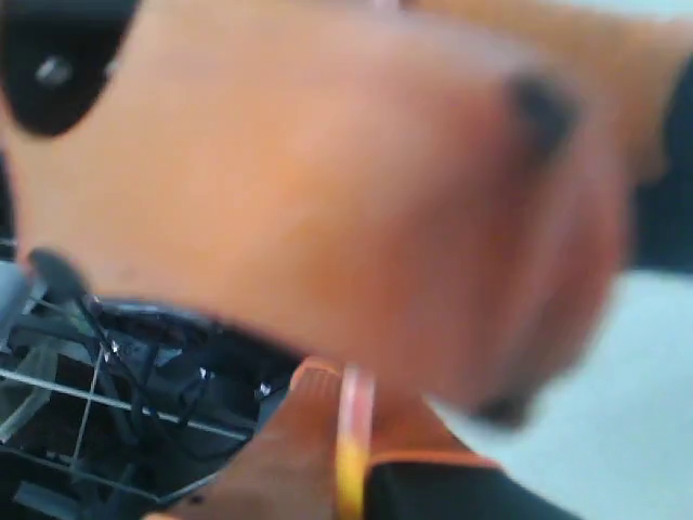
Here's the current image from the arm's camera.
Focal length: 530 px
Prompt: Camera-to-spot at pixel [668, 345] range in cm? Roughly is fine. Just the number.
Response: 29

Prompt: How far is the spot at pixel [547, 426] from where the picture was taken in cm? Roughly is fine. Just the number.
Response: 31

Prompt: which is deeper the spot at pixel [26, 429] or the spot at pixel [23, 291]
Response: spot at pixel [26, 429]

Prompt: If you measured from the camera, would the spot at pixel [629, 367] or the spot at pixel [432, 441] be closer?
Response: spot at pixel [432, 441]

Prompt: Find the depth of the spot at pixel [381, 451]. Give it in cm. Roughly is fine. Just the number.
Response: 8

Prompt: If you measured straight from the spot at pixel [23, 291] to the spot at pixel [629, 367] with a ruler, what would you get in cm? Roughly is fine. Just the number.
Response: 143

